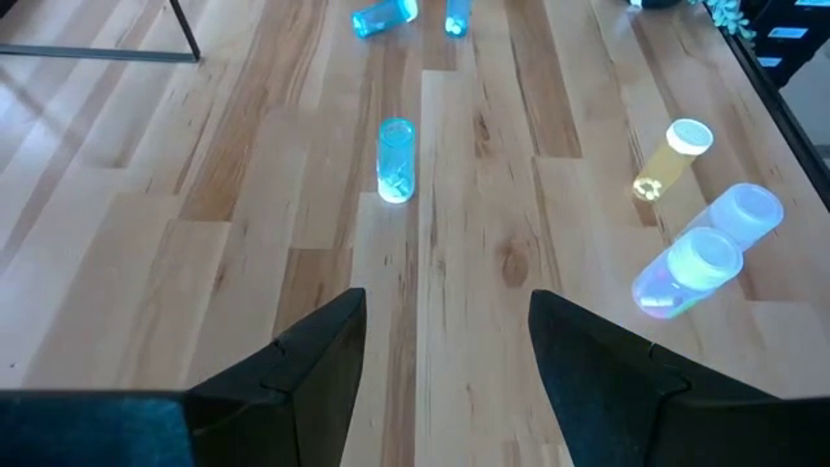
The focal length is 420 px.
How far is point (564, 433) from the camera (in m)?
0.089
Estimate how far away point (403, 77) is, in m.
0.380
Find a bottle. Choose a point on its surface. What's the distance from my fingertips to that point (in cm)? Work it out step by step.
Where the fingertips would meet: pixel (456, 310), depth ≈ 11.0 cm
Bottle: pixel (695, 266), depth ≈ 22.3 cm
Ahead = object depth - fingertip depth = 22.3 - 11.0 = 11.3 cm
Right of the fingertips ≈ 13.9 cm
Down from the fingertips ≈ -0.3 cm
Distance = √(ahead² + right² + down²) = √(11.3² + 13.9² + (-0.3)²) = 17.9 cm
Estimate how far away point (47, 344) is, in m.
0.241
